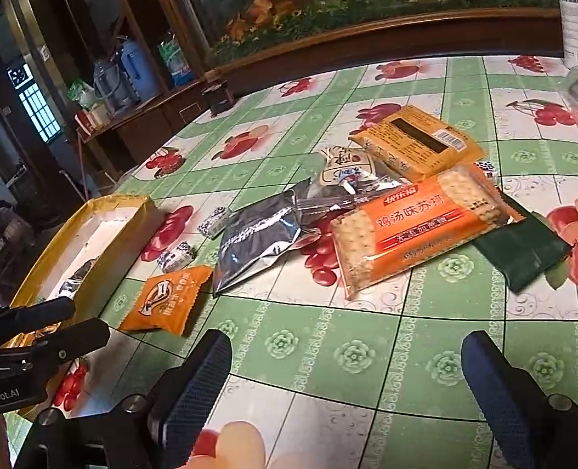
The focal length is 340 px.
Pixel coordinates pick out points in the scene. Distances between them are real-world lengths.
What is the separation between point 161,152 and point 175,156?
9.3cm

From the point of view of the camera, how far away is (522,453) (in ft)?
0.17

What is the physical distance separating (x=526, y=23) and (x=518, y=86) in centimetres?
83.1

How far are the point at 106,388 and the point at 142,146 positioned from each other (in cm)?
169.6

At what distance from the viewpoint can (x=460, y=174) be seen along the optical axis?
21.0 cm

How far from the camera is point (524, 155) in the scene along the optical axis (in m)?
0.24

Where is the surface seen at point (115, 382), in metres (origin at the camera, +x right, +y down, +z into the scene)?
(-0.149, 0.119, 0.234)

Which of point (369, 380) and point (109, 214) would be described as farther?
point (109, 214)

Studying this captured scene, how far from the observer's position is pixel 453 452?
0.12 meters

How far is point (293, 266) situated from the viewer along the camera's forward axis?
0.816 ft

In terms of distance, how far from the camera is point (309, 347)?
0.19 m

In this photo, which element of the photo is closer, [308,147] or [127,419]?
[127,419]

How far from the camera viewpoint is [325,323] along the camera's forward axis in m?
0.20

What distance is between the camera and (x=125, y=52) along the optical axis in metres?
1.43

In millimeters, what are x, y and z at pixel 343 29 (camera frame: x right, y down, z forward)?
(170, -759, 1074)

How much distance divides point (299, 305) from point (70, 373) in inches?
9.94

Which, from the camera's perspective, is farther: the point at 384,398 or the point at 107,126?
the point at 107,126
